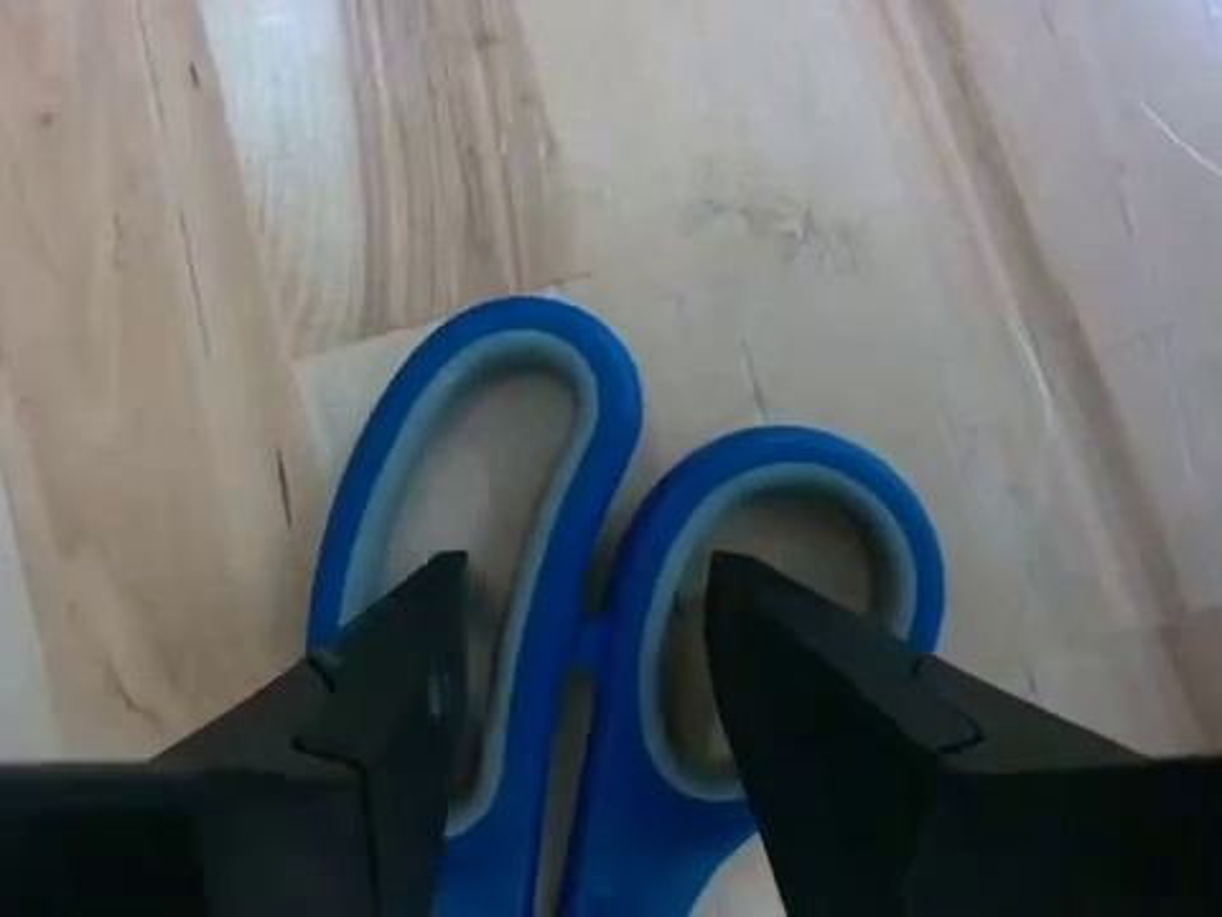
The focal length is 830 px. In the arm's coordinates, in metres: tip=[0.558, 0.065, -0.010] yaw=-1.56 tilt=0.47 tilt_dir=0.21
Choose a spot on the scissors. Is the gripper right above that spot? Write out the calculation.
Scissors: at (627, 650)
Spot straight below the gripper: (606, 594)
Error right in the picture ≈ 0.003 m
Error up in the picture ≈ -0.005 m
Picture right, in the arm's axes = (cos(yaw), sin(yaw)) = (cos(-1.56), sin(-1.56)) = (0.011, -1.000)
Picture up, in the arm's axes = (-sin(yaw), cos(yaw)) = (1.000, 0.011)
Move = error right × picture right + error up × picture up = 0.003 × (0.011, -1.000) + (-0.005) × (1.000, 0.011) = (-0.005, -0.003) m
New position = tip + move = (0.558, 0.065) + (-0.005, -0.003) = (0.553, 0.062) m
Length of the move = √((-0.005)² + (-0.003)²) = 0.006 m
Lined up (within 0.02 m)? 0.006 < 0.02, so yes
